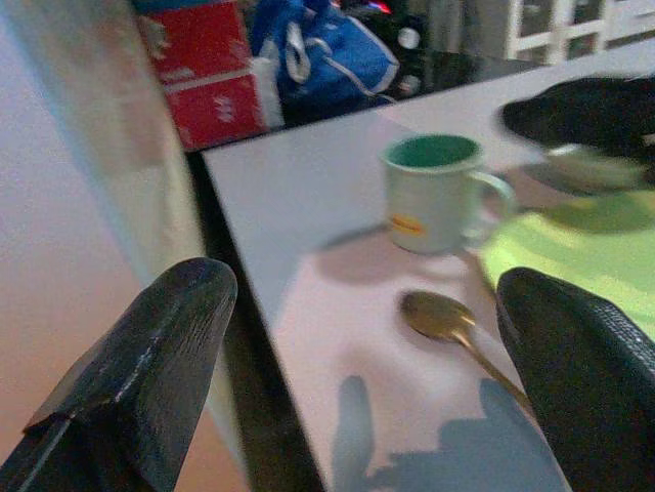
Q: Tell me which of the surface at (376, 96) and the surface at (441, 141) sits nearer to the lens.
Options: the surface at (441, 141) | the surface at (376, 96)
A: the surface at (441, 141)
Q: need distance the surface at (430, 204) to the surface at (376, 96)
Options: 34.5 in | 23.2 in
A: 23.2 in
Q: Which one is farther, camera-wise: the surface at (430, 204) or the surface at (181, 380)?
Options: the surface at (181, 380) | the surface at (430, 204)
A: the surface at (430, 204)
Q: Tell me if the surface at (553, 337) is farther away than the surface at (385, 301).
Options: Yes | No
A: No
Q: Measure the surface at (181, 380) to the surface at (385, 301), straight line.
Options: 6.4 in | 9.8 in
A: 9.8 in
